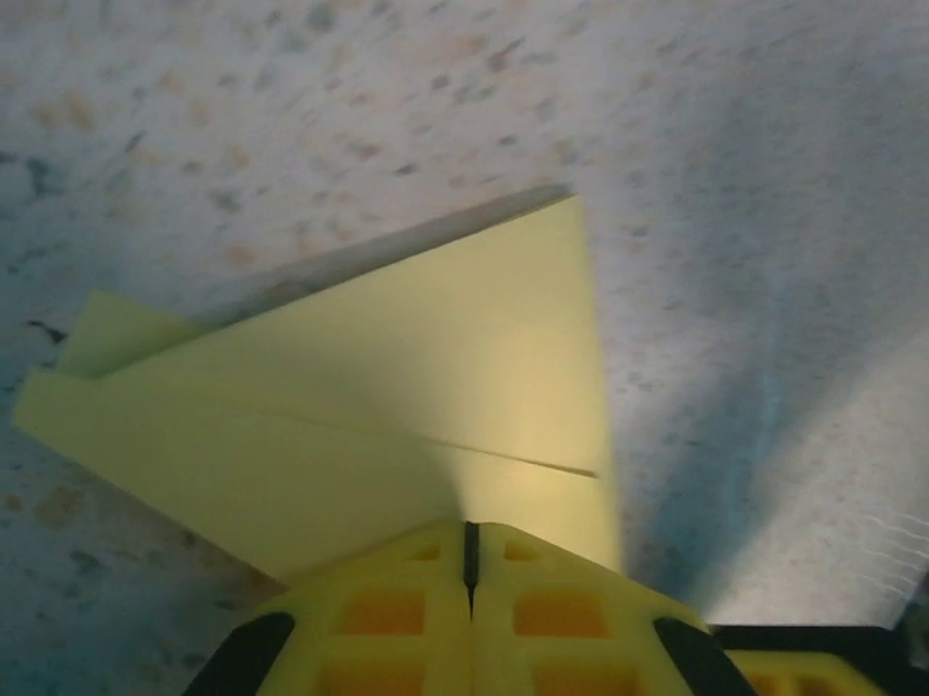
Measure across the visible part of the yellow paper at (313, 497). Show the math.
Actual span ~ 2.1 cm
Edge pixels: (298, 572), (329, 427)
Apparent span = sqrt((329 - 298)**2 + (572 - 427)**2) = 148 px
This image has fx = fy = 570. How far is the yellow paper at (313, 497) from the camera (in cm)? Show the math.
Depth = focal length * actual span / apparent span = 570 * 2.1 / 148 = 8.1 cm
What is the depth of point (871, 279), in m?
0.22
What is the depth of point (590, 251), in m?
0.11
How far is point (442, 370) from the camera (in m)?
0.09
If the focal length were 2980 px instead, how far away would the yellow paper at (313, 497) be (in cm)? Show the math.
Depth = focal length * actual span / apparent span = 2980 * 2.1 / 148 = 42.3 cm
